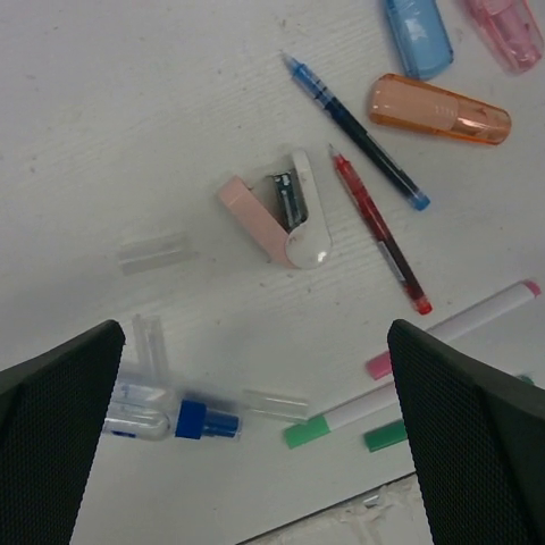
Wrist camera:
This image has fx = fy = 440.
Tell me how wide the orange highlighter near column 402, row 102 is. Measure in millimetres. roughly 24 millimetres
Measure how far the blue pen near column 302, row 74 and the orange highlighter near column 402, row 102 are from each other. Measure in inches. Straight line: 2.3 inches.
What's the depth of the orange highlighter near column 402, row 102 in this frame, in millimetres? It's roughly 244 millimetres from the lens.
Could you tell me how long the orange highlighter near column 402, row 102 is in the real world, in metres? 0.085 metres.
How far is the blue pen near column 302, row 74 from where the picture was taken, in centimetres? It's roughly 24.3 centimetres from the lens.
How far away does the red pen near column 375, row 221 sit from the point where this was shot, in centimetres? I'd say 26.6 centimetres.
